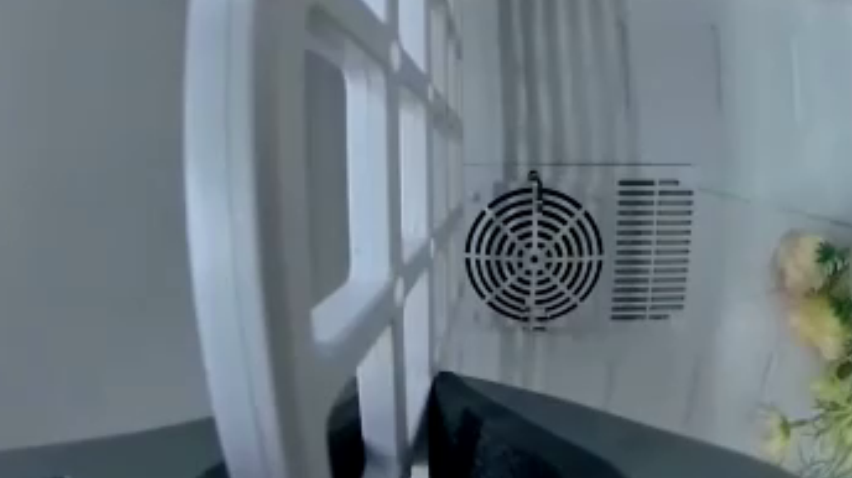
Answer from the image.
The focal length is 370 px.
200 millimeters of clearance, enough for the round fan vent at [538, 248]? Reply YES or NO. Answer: YES
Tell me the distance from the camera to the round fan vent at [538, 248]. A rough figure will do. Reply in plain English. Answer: Estimated at 201 millimeters.
